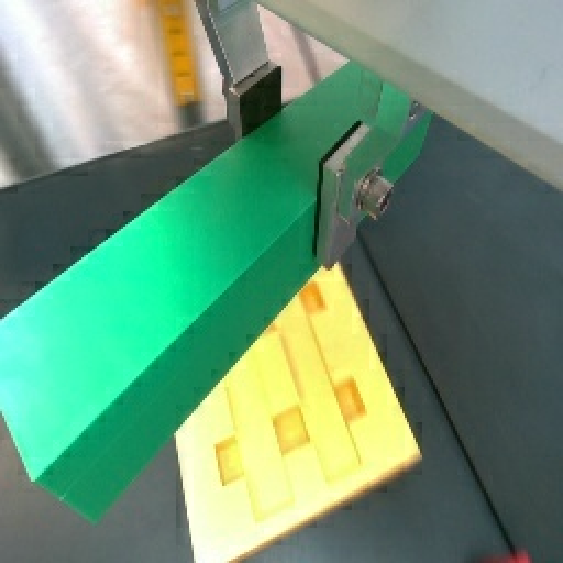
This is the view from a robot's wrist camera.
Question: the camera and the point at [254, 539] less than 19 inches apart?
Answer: yes

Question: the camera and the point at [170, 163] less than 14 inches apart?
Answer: no

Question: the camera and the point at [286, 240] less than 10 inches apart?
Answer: yes

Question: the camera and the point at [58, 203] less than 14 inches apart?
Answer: no

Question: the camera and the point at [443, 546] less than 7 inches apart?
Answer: no

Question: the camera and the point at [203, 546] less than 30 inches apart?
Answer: yes

